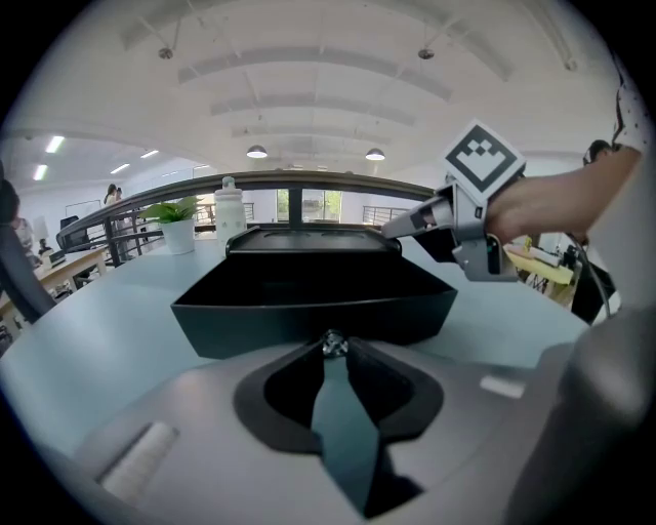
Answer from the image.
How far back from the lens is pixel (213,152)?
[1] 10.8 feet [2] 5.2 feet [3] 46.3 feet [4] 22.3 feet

[1] 10.8 feet

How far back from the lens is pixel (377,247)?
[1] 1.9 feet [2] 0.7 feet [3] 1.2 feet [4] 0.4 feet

[2] 0.7 feet

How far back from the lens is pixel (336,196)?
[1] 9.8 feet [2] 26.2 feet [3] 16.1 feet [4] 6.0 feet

[2] 26.2 feet

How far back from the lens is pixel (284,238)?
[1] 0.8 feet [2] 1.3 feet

[1] 0.8 feet

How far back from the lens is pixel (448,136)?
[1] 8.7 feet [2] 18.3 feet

[1] 8.7 feet

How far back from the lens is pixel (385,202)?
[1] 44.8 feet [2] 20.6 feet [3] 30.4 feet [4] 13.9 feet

[2] 20.6 feet

